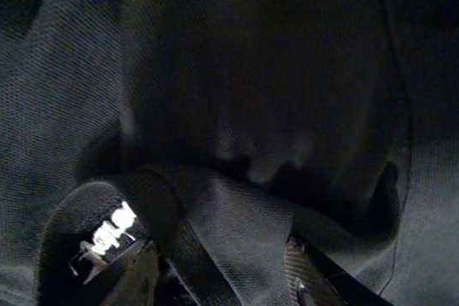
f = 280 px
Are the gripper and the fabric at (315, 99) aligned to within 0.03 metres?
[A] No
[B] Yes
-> A
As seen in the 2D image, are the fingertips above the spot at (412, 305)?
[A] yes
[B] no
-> A
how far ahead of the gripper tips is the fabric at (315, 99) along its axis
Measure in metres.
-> 0.018 metres
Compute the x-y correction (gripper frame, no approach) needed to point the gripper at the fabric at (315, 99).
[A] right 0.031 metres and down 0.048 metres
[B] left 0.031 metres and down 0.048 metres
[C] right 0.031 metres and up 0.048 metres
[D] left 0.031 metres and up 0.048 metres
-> C
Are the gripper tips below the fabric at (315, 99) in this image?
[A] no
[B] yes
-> B
